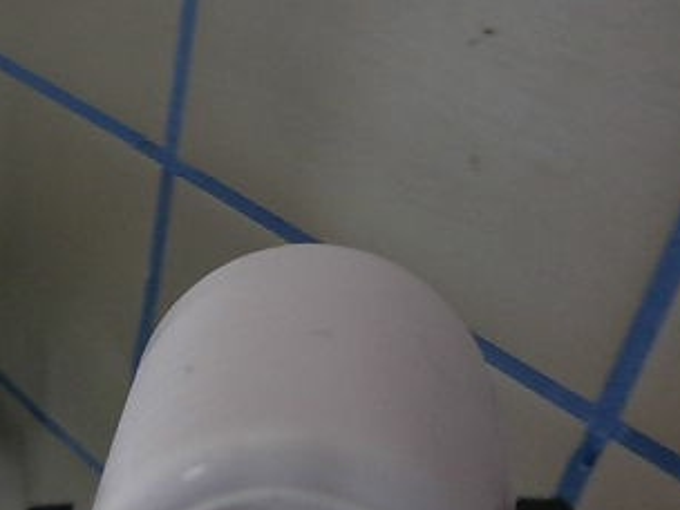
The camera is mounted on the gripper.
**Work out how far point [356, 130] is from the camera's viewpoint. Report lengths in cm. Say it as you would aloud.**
Forty-three centimetres

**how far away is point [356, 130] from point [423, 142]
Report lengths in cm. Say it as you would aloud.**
Three centimetres

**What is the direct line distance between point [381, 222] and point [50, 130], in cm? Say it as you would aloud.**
Twenty-one centimetres

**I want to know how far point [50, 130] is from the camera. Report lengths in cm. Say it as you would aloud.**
Fifty-five centimetres

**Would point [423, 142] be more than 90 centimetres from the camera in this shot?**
No

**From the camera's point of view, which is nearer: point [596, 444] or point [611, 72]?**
Point [611, 72]

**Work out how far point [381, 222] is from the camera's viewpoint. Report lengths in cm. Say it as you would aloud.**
Forty-four centimetres

